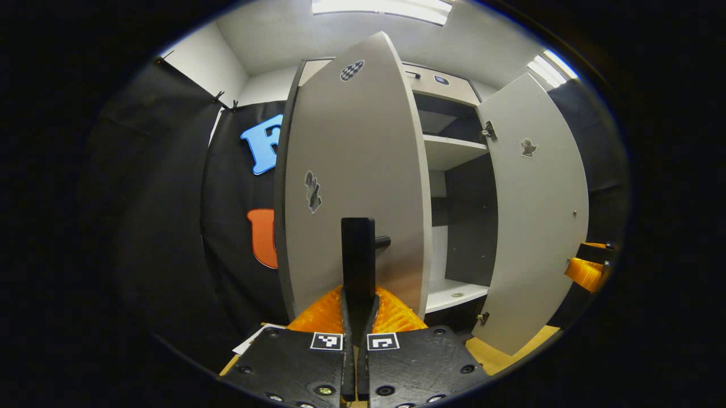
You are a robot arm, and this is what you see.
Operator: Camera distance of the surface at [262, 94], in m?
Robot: 1.025m
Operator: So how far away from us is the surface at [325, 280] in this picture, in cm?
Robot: 20.8cm
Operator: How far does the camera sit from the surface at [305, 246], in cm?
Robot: 23.8cm
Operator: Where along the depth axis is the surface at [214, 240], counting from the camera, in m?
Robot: 0.602m
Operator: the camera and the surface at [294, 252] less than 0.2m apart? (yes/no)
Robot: no
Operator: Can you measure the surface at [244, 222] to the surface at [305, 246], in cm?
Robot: 62.8cm
